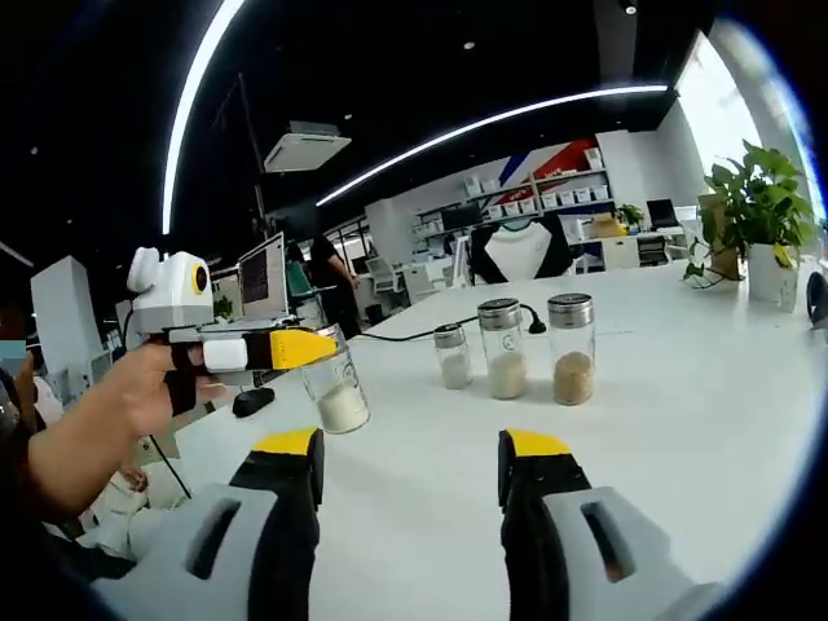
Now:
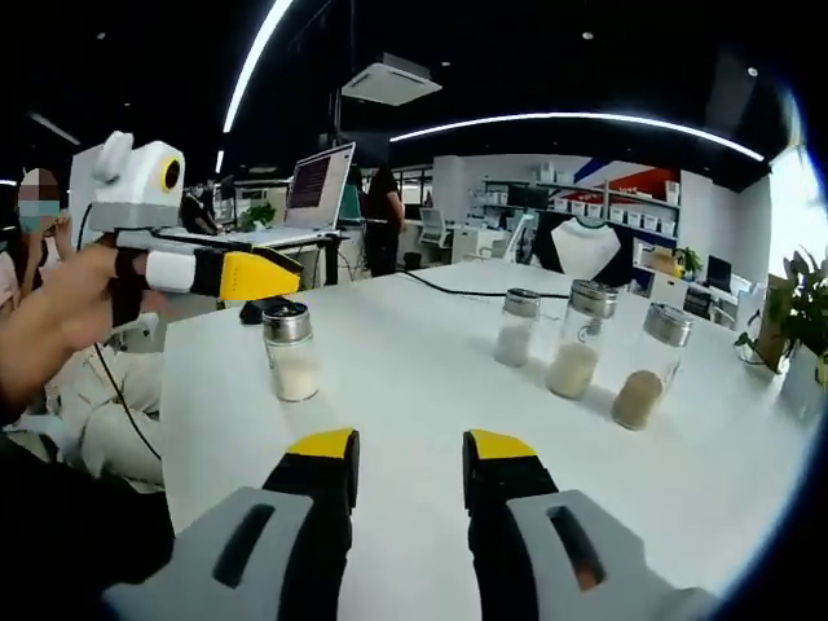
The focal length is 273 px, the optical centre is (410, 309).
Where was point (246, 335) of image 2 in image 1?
[242, 426]
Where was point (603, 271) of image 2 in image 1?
[543, 263]
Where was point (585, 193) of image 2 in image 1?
[514, 192]
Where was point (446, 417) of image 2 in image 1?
[409, 444]
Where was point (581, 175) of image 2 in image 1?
[505, 176]
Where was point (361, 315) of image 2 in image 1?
hidden
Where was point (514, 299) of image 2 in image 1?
[440, 336]
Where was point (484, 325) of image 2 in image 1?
[434, 360]
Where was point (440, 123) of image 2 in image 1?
[360, 173]
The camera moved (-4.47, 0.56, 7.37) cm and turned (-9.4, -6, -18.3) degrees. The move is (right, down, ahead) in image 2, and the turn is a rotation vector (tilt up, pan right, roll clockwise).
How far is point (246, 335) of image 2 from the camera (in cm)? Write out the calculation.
In image 1: (242, 426)
Lens distortion: too large to triangulate
Depth by eye: about 36.1 cm
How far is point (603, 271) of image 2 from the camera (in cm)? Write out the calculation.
In image 1: (543, 263)
Lens distortion: too large to triangulate
Depth by eye: about 89.4 cm
